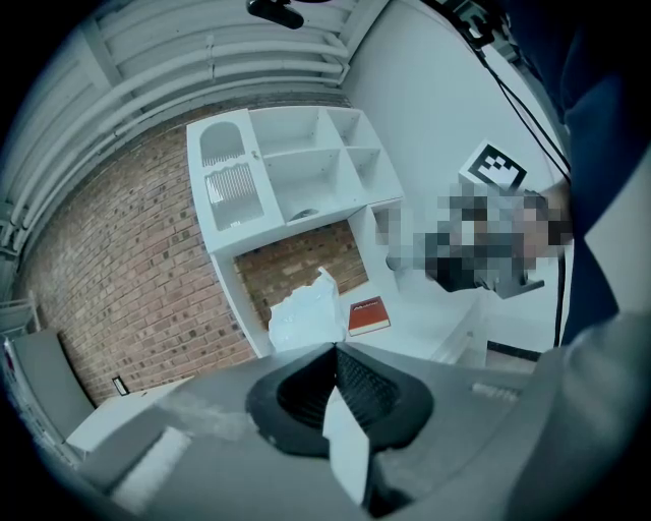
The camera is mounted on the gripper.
- The spot at pixel (424, 222): less than 20 inches from camera?
1. Yes
2. No
- 2
- Which has the lower depth value, the spot at pixel (417, 178) or the spot at pixel (239, 300)?
1. the spot at pixel (417, 178)
2. the spot at pixel (239, 300)
- 2
- Work out how far the spot at pixel (410, 176) is from the camera's viewpoint.
1. 18 inches
2. 38 inches
- 2
- In the actual world, the spot at pixel (244, 162) is how far from the spot at pixel (239, 300)?
1. 22 inches
2. 35 inches
3. 13 inches
- 1
- For the log: distance between the spot at pixel (417, 178) and the spot at pixel (380, 161)?
1. 23 inches
2. 14 inches
3. 39 inches
4. 65 inches
- 2
- What's the camera depth reading for the spot at pixel (380, 161)?
1. 50 inches
2. 19 inches
3. 31 inches
4. 80 inches
- 3
